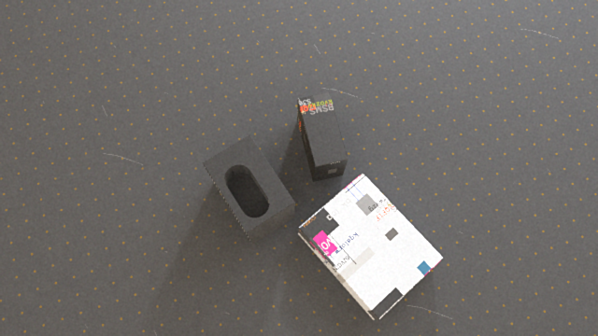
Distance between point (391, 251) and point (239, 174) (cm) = 19.2
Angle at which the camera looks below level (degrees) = 72
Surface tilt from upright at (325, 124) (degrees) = 90
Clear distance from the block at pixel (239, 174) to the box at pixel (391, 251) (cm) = 1.8
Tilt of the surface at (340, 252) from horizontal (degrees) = 0
